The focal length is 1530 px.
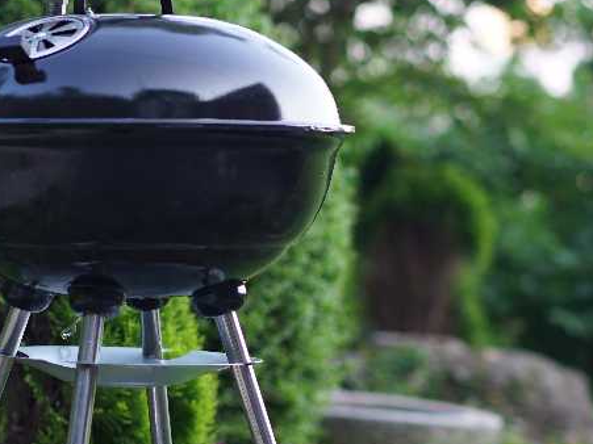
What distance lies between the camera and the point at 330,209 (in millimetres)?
5086

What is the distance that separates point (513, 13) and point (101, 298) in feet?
16.5

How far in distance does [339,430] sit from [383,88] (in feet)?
6.67

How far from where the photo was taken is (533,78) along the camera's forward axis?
12.2 metres

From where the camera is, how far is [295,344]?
4.97 meters

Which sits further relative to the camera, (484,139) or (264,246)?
(484,139)

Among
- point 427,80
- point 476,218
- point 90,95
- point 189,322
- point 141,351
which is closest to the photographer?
point 90,95

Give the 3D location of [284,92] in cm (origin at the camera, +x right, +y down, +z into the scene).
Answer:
(-2, -22, 261)

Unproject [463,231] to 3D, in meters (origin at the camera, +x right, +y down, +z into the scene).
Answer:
(1.07, 0.07, 9.90)

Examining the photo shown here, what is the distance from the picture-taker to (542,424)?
845 cm

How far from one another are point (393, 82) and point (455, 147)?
3214 mm

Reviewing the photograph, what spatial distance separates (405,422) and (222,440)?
157 centimetres

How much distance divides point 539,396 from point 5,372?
609cm

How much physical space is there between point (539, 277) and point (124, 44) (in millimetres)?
9124

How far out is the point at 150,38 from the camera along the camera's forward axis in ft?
8.38

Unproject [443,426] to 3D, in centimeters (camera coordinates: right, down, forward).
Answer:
(61, 85, 632)

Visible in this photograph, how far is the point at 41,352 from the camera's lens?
9.58ft

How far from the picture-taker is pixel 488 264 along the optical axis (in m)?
11.2

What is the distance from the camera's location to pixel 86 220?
2527mm

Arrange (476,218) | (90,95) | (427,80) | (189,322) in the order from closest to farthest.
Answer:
1. (90,95)
2. (189,322)
3. (427,80)
4. (476,218)

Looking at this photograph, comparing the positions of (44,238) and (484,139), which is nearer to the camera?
(44,238)

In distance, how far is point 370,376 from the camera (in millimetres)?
8390
